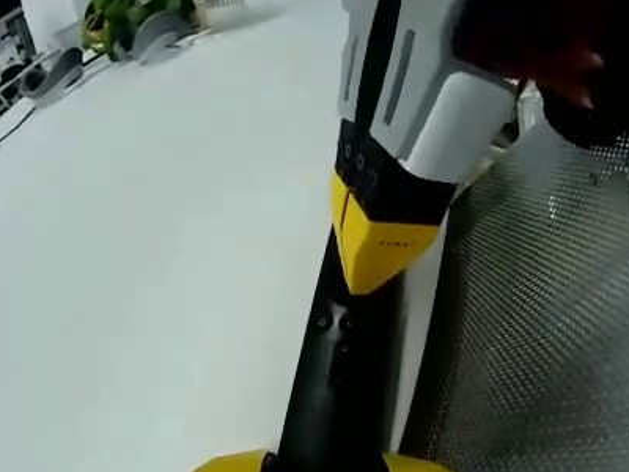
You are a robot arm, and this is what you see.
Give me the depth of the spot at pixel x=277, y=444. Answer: 4.6 in.
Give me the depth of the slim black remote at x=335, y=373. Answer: 4.7 in.
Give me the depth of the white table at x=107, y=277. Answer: 7.0 in.
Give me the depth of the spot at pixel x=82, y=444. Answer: 4.4 in.
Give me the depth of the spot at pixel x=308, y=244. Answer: 7.2 in.
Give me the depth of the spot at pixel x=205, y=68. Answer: 15.3 in.
